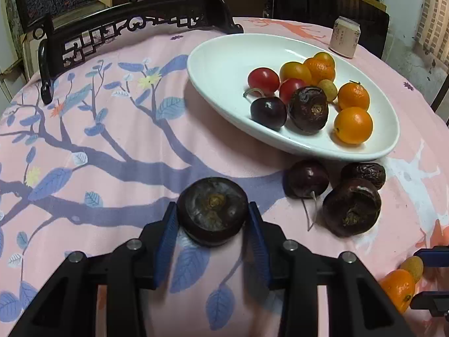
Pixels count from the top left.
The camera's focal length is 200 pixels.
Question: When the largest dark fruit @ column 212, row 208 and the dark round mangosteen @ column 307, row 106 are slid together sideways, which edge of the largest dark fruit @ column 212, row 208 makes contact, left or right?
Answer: Right

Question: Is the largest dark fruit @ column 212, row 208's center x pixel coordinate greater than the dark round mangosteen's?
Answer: No

